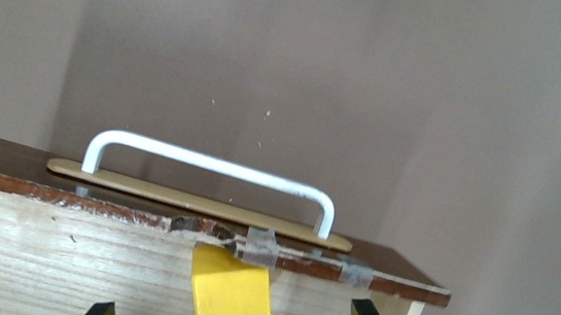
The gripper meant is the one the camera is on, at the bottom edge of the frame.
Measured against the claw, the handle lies left.
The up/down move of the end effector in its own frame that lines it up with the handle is 0.06 metres up.
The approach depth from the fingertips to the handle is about 0.09 metres.
